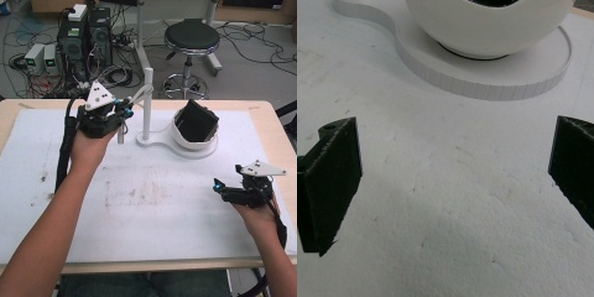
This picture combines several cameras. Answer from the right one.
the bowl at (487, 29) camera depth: 181 mm.
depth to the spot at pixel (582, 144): 93 mm.
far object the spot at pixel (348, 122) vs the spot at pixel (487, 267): The spot at pixel (487, 267).
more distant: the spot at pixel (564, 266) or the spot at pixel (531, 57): The spot at pixel (531, 57).
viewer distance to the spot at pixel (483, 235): 145 mm.
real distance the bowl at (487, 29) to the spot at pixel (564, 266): 150 mm.
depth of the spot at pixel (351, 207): 147 mm.
